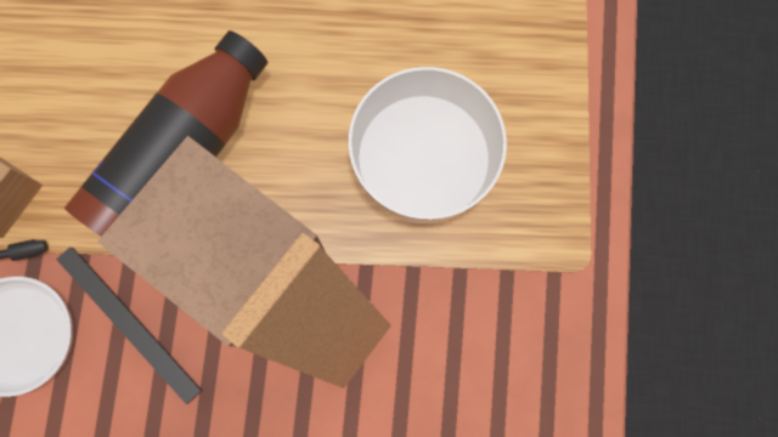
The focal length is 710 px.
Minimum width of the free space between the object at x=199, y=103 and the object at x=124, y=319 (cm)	2
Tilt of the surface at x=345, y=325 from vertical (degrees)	12
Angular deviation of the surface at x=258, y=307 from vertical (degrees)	79
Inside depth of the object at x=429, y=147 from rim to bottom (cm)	3
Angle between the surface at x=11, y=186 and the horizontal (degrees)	90
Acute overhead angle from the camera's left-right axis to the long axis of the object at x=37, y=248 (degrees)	12
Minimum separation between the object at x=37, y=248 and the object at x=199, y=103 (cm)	3
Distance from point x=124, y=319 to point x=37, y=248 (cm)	7
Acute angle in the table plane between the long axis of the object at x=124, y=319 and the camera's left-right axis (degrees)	46
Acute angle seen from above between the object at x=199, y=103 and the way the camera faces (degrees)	30
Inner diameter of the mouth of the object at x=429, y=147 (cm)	9
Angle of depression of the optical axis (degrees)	79
